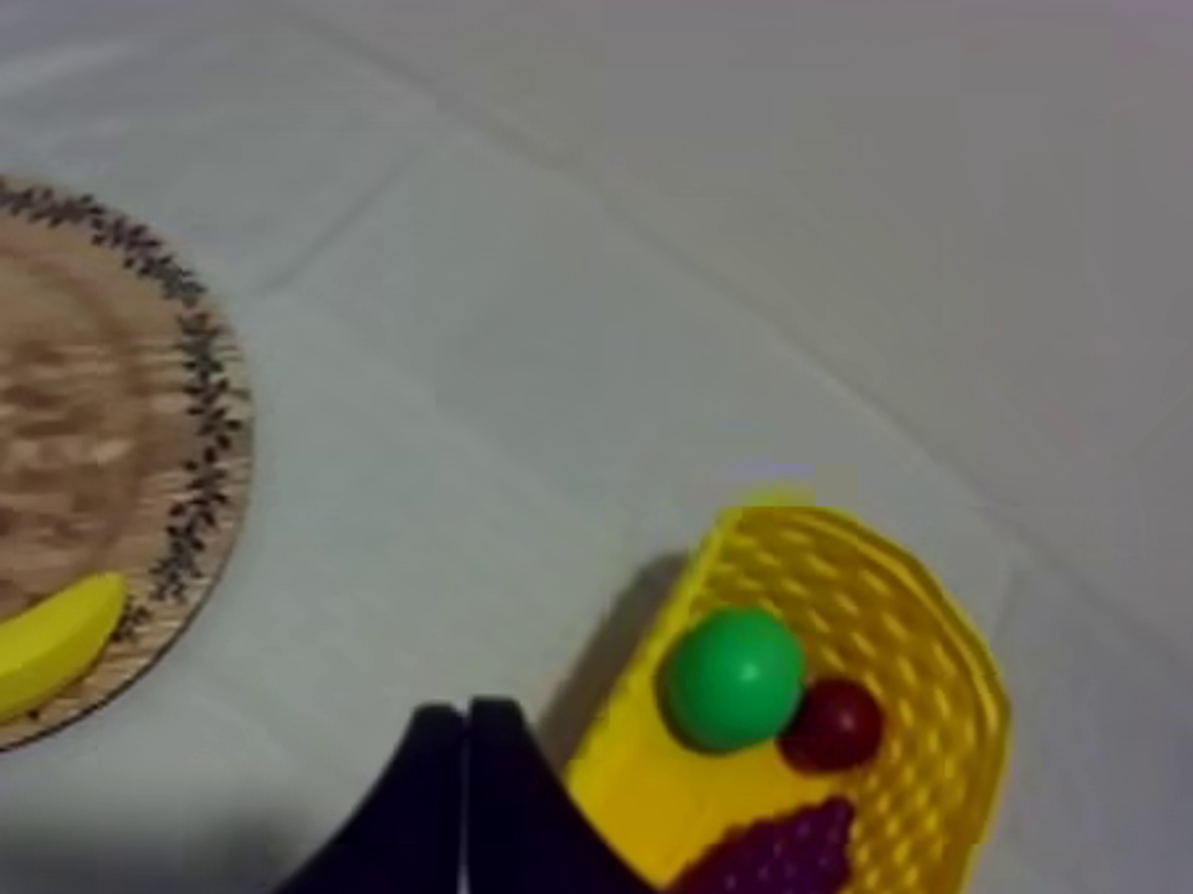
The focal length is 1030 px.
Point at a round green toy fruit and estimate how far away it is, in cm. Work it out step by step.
Position in the image: (732, 679)
Edges: (731, 607), (731, 752)
Apparent span = 752 − 607 = 145 px
Physical span ≈ 6.5 cm
Depth = focal length × physical span / apparent span = 1030 × 6.5 / 145 = 46.2 cm
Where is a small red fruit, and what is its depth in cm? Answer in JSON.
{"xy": [835, 721], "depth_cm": 45.3}
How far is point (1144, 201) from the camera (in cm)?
44.9
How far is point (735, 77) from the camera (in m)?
0.52
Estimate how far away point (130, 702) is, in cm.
39.1
